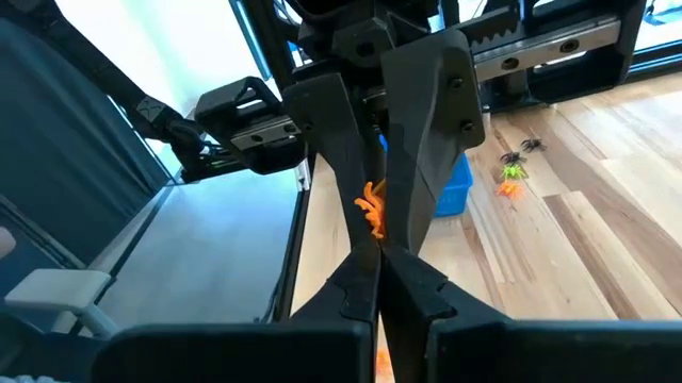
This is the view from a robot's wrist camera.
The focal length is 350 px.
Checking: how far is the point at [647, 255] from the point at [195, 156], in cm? Around 69.4 cm, point to point.
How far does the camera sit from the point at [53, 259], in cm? Estimated at 176.1 cm.
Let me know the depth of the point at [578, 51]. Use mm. Somewhere near 129 mm.
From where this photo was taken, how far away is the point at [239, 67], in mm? 3047 mm, roughly.
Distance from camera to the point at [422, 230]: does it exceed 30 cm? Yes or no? no
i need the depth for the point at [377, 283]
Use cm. Roughly 7.6 cm from the viewpoint.
